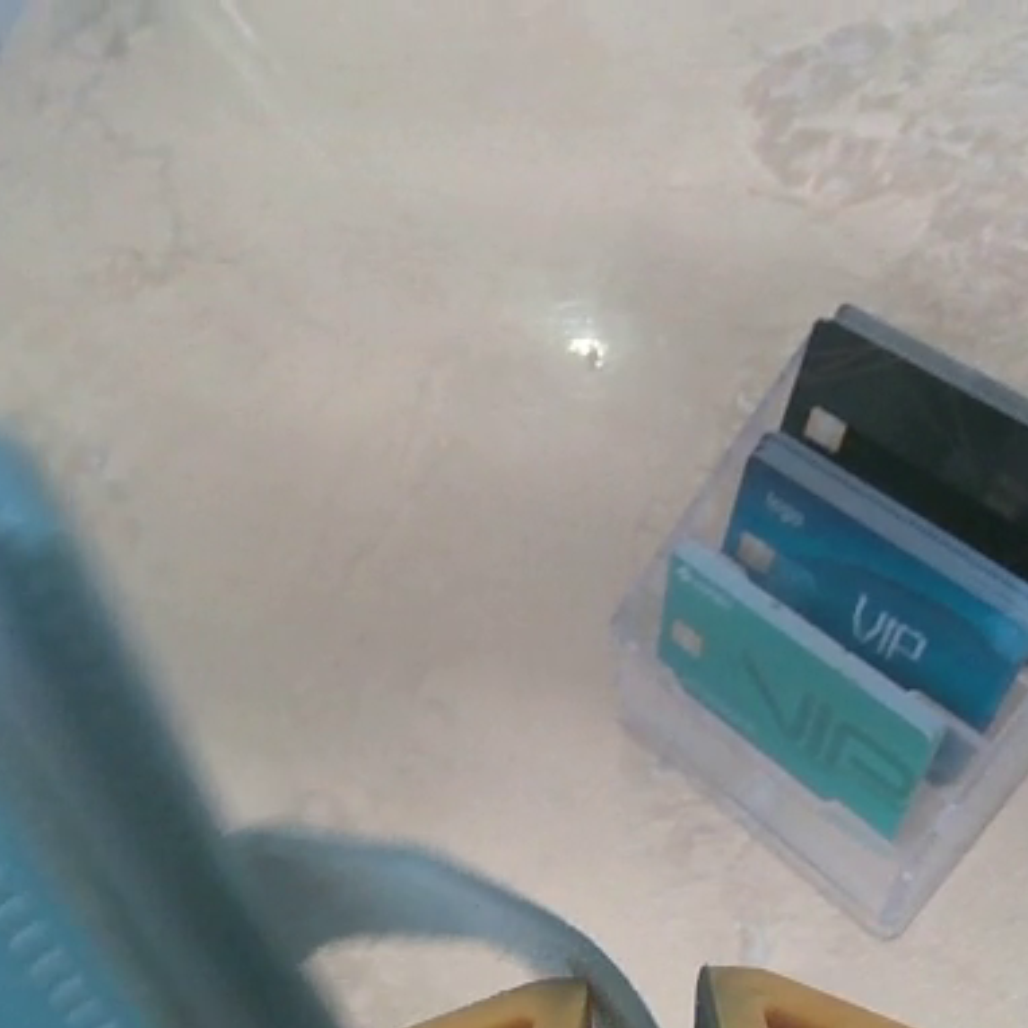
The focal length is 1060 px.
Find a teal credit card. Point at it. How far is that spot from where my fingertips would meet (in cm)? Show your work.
Where the fingertips would meet: at (652, 1021), depth: about 9.4 cm
Teal credit card: at (857, 738), depth: about 26.6 cm
Ahead = object depth - fingertip depth = 26.6 - 9.4 = 17.2 cm
Right of the fingertips: about 5.3 cm
Down from the fingertips: about -0.9 cm
Straight-line distance = sqrt(ahead^2 + right^2 + down^2) = sqrt(17.2^2 + 5.3^2 + (-0.9)^2) = 18.0 cm
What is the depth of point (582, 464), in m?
0.367
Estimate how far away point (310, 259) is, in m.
0.445
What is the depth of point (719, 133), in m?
0.396
